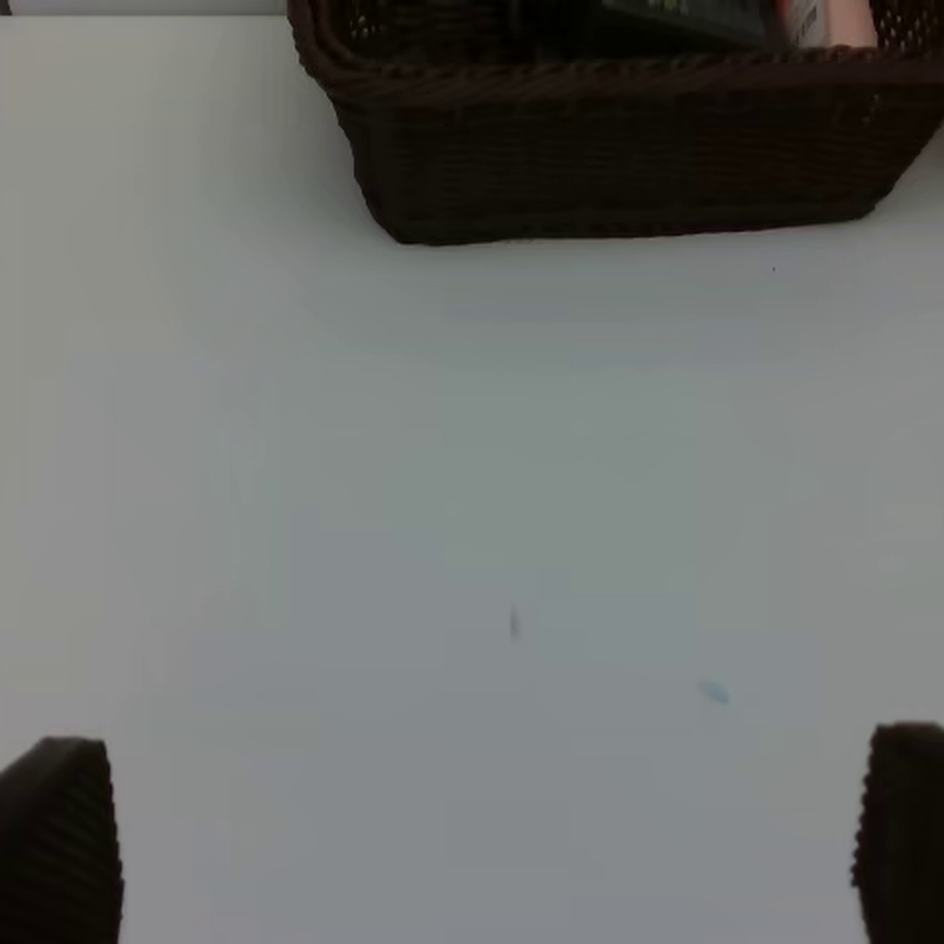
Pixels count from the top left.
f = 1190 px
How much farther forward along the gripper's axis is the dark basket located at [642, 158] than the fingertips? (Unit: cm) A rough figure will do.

Close to 41 centimeters.

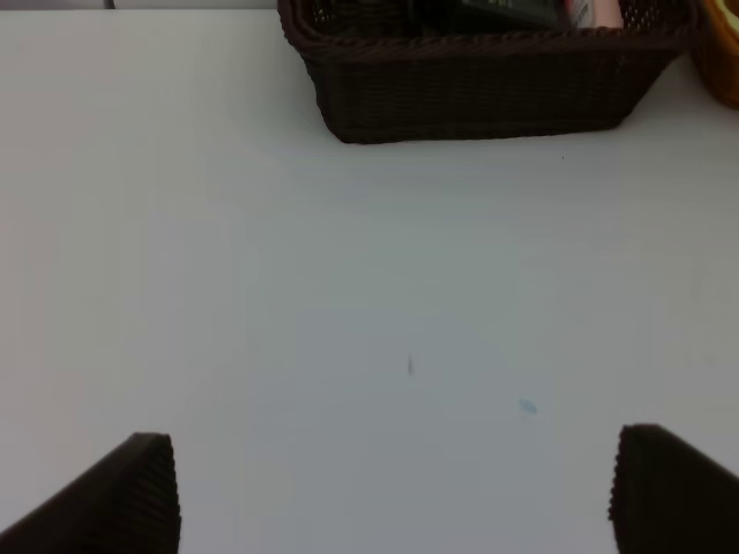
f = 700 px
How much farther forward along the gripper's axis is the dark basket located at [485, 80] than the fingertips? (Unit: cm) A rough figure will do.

Close to 40 centimeters.

